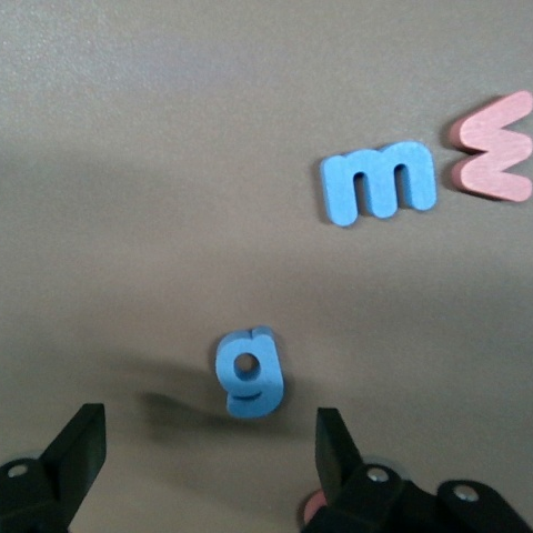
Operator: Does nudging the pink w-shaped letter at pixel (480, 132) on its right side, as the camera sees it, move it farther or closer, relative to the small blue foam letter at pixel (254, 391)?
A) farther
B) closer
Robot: B
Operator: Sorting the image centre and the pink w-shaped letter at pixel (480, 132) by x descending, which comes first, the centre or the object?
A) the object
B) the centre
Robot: A
